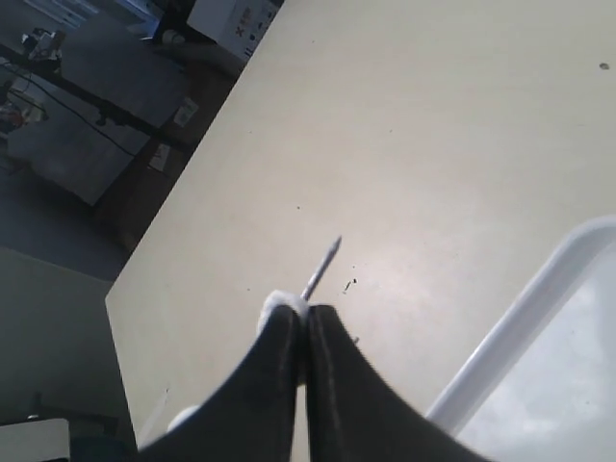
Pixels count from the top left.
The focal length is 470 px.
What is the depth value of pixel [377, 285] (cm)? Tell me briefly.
From the viewpoint of this photo, pixel [377, 285] is 37.9 cm away.
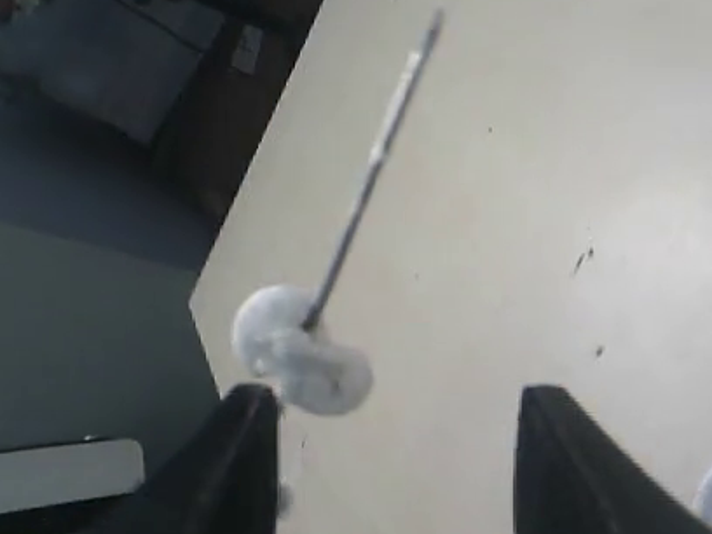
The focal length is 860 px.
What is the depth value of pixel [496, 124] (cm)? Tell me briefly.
From the viewpoint of this photo, pixel [496, 124] is 53.4 cm away.
